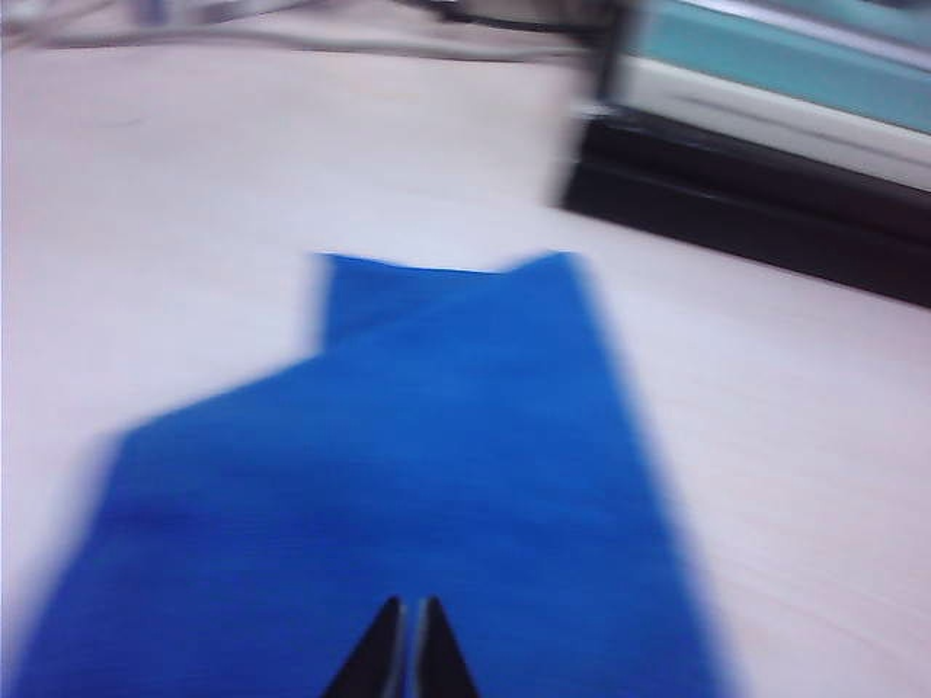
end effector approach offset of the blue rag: 99 millimetres.
